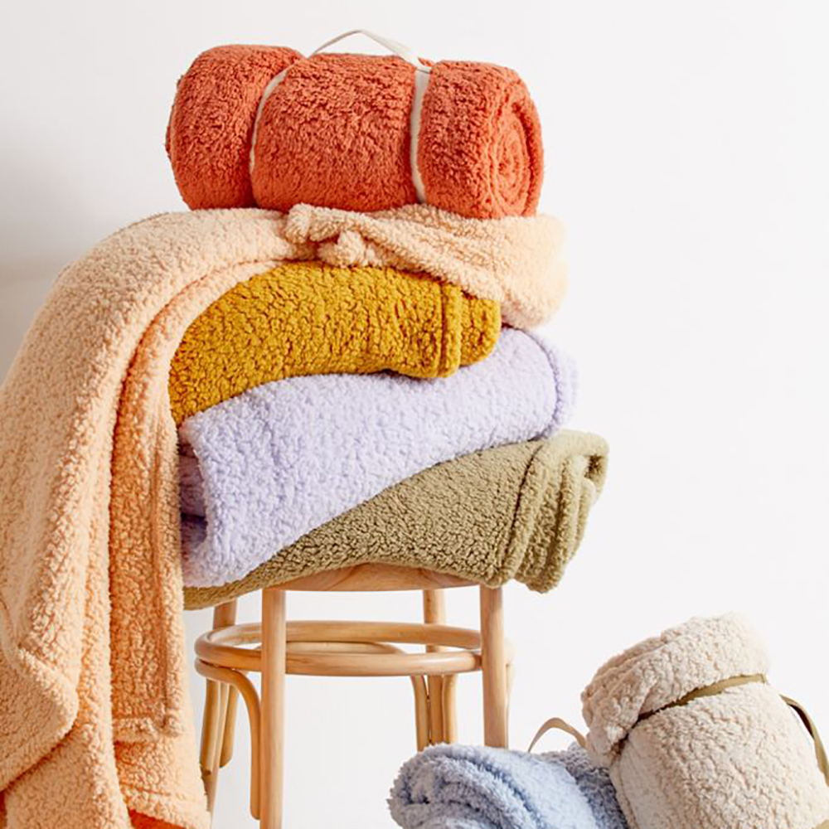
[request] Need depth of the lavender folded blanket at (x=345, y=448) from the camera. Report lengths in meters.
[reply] 2.23
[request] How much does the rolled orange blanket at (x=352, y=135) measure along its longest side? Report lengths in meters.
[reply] 0.44
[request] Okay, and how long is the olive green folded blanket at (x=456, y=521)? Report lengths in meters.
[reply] 0.50
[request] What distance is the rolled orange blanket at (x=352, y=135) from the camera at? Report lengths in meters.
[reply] 2.35
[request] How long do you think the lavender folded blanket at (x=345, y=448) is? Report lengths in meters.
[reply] 0.46
